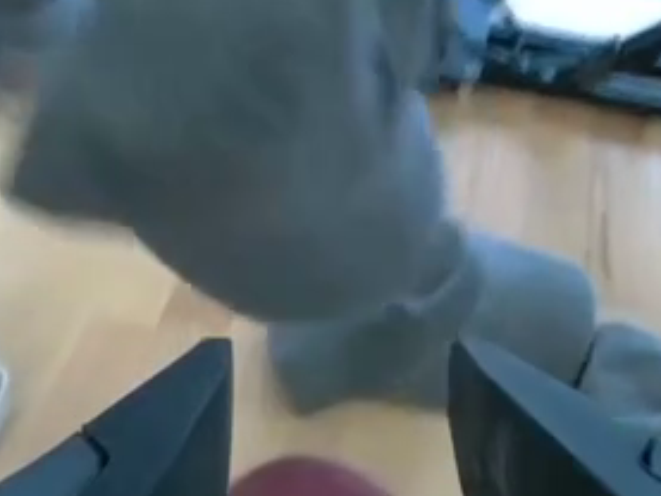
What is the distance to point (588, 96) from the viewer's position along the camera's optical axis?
675 mm

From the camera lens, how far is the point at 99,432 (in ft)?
0.239

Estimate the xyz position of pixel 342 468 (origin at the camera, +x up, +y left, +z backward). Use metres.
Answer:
(-0.123, -0.006, -0.434)

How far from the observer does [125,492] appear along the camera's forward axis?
0.062 m

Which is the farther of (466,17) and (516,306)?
(466,17)

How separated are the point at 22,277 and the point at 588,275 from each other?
389 millimetres

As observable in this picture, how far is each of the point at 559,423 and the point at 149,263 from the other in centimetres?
50.0

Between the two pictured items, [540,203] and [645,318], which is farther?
[540,203]

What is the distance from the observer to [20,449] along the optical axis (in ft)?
1.518

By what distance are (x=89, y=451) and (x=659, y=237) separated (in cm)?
59.6

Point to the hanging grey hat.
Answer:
(268, 118)

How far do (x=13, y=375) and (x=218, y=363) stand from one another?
0.448 m

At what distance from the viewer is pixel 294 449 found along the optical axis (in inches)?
18.78

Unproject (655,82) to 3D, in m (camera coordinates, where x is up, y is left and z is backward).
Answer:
(0.143, -0.278, -0.683)

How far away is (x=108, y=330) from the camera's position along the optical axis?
51.8cm

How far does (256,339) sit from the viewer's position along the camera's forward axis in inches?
20.54

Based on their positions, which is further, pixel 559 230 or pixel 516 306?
pixel 559 230

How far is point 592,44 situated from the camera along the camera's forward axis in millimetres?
680
